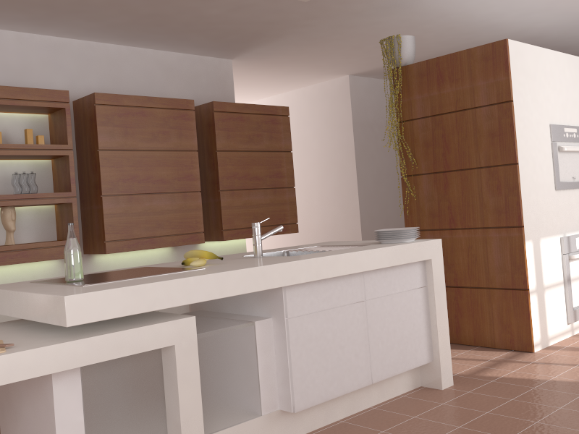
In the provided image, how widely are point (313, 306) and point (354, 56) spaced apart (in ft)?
13.3

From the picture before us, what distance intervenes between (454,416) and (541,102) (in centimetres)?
237

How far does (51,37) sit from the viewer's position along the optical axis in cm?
485

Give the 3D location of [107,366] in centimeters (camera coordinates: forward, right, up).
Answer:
(228, -65, -53)

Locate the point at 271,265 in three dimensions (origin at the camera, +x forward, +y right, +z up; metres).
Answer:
(2.66, -0.08, -0.20)

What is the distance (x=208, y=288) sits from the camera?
7.99ft

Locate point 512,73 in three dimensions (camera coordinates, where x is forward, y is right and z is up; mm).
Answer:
(4126, 1426, 919)

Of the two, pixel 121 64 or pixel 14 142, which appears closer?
pixel 14 142

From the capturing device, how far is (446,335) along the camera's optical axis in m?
3.52

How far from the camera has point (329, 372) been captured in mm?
2928

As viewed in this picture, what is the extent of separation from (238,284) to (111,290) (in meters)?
0.55

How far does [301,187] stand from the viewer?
7.93 metres

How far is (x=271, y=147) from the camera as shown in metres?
5.89

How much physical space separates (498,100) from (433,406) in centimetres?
205

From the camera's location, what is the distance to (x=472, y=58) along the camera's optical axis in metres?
4.27

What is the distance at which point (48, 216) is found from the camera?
15.5ft

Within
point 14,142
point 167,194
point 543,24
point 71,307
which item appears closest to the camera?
point 71,307

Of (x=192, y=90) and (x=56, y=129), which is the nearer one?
(x=56, y=129)

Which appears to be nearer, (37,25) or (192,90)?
(37,25)

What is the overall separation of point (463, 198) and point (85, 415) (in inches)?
118

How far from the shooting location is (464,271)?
4430 millimetres

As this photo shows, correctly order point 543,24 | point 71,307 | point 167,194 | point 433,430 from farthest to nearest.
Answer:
point 543,24
point 167,194
point 433,430
point 71,307

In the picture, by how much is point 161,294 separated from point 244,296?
0.72 m
